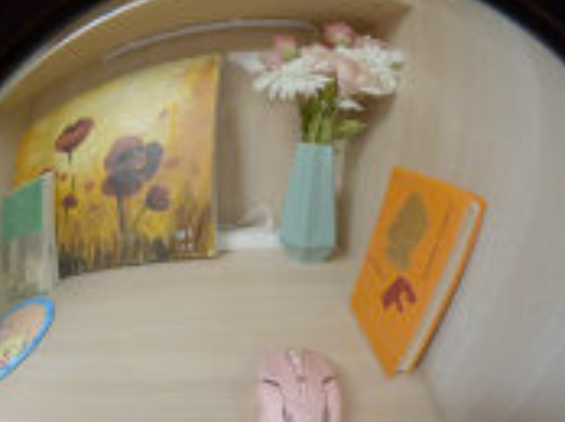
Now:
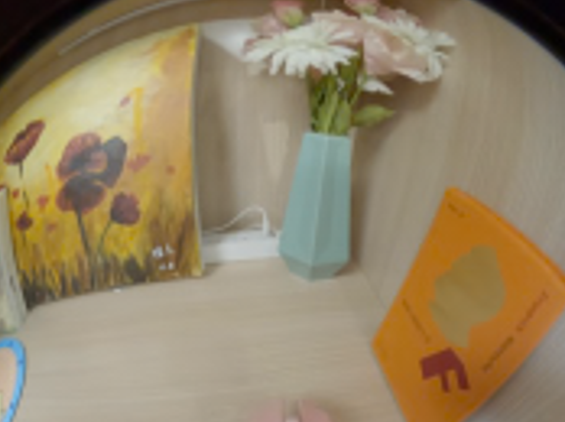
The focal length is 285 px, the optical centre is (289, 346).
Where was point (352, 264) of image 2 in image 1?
[339, 252]
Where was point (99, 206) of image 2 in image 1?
[137, 194]
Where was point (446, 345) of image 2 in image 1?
[397, 275]
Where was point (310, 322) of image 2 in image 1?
[299, 289]
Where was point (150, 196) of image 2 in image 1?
[179, 189]
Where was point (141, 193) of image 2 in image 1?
[172, 186]
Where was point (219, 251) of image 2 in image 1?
[230, 240]
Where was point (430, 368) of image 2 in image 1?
[388, 299]
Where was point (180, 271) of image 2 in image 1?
[197, 251]
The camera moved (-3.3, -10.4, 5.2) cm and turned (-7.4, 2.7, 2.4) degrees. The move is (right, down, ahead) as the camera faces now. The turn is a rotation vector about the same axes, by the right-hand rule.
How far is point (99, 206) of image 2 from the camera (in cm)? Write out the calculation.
In image 1: (137, 194)
Lens distortion: too large to triangulate
Depth ≈ 27.1 cm
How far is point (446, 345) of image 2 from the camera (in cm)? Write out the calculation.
In image 1: (397, 275)
Lens distortion: too large to triangulate
Depth ≈ 19.5 cm
